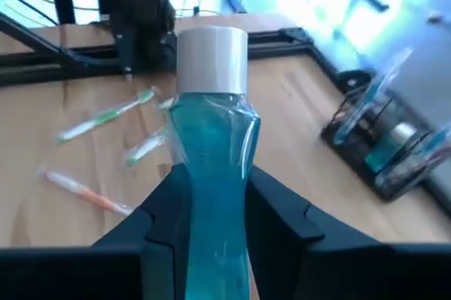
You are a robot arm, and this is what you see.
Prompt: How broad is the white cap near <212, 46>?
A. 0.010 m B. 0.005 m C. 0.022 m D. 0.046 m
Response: C

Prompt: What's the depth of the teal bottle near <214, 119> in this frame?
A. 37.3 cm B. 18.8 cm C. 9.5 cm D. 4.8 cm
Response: C

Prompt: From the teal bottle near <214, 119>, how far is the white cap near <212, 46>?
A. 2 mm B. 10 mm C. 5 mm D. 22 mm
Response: D

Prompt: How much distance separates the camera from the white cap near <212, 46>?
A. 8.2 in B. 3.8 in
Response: B

